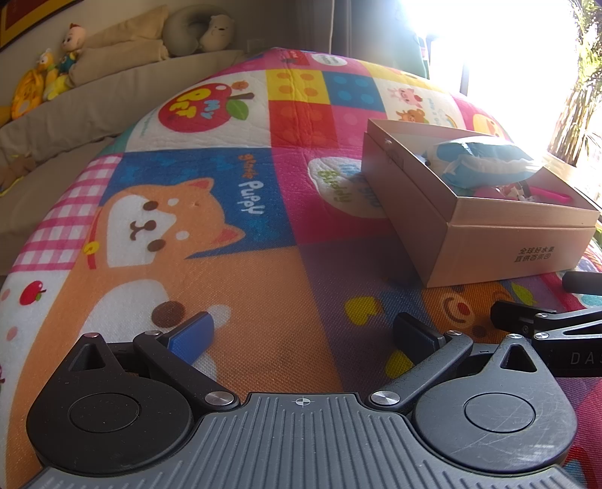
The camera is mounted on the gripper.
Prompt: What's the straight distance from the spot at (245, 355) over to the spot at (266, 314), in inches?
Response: 1.2 inches

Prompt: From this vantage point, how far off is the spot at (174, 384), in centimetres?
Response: 6.7 centimetres

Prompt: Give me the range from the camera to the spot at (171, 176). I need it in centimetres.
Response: 29.1 centimetres

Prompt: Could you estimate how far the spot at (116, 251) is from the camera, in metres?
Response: 0.205 metres

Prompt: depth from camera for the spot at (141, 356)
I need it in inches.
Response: 3.1 inches

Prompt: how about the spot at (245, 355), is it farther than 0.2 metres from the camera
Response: no

